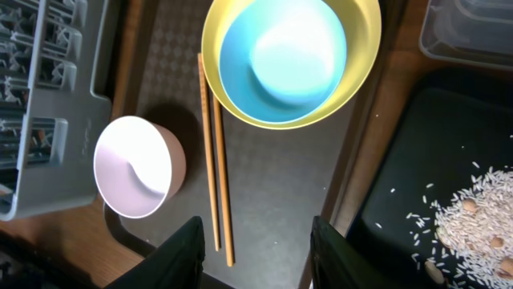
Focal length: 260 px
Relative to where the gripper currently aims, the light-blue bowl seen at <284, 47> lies 1.2 in right and 1.9 in up.
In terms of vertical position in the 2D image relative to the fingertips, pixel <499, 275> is further down.
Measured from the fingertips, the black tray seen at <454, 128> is 9.1 in away.
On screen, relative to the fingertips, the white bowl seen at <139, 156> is higher.
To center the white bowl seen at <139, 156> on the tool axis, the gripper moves 6.1 in left and 3.5 in down.
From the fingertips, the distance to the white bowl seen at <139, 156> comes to 11.8 in.
